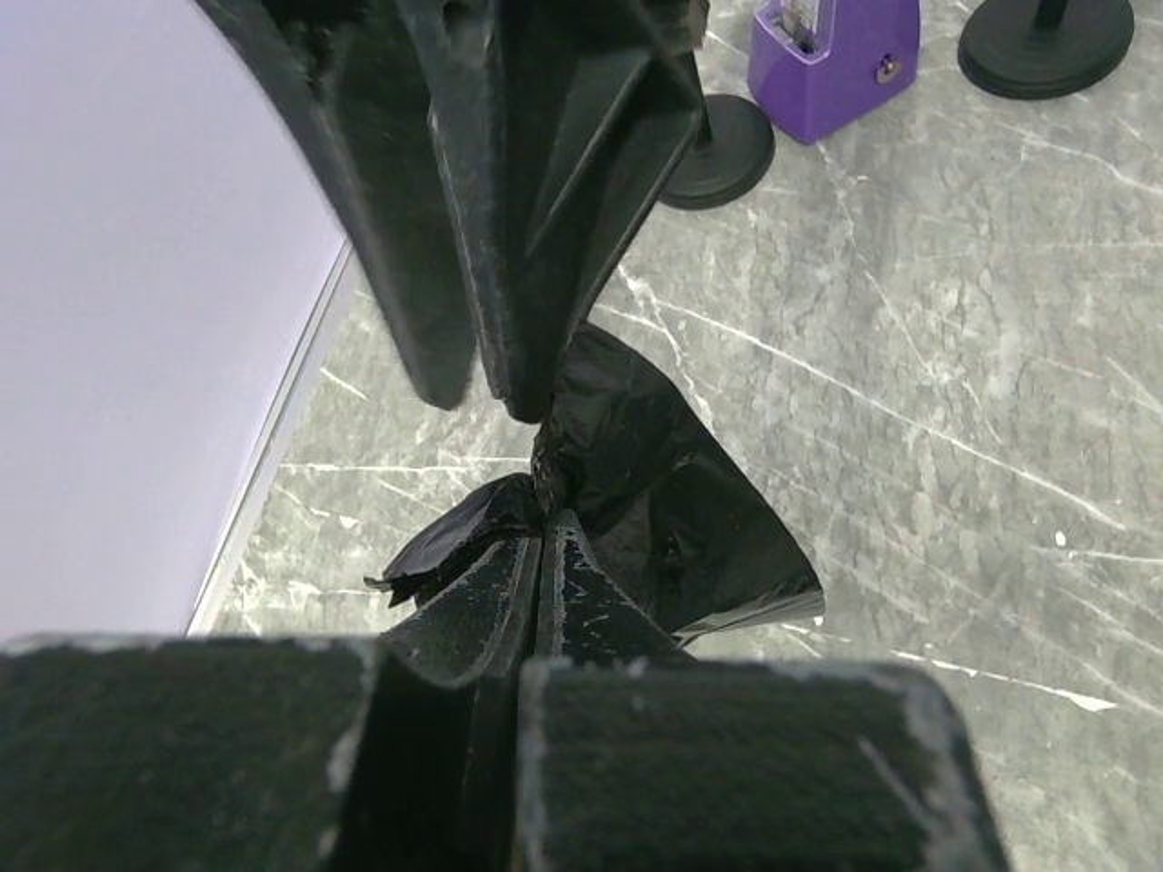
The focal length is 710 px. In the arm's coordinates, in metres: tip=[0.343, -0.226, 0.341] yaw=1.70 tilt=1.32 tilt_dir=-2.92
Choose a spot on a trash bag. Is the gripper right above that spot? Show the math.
Trash bag: pixel (676, 522)
Where the gripper would land: (757, 681)
Gap right in the image ≈ 0.020 m (measured parallel to the ground, though from here the point appears left of the landing spot)
Gap up in the image ≈ 0.008 m
Image right, in the arm's axes = (cos(yaw), sin(yaw)) = (cos(1.70), sin(1.70)) = (-0.129, 0.992)
Image up, in the arm's axes = (-sin(yaw), cos(yaw)) = (-0.992, -0.129)
Move = gap right × image right + gap up × image up = 0.020 × (-0.129, 0.992) + 0.008 × (-0.992, -0.129) = (-0.011, 0.019) m
Target = tip + move = (0.343, -0.226) + (-0.011, 0.019) = (0.332, -0.207) m
Distance to move = √((-0.011)² + 0.019²) = 0.022 m
Lined up (within 0.02 m)? 0.022 ≥ 0.02, so no
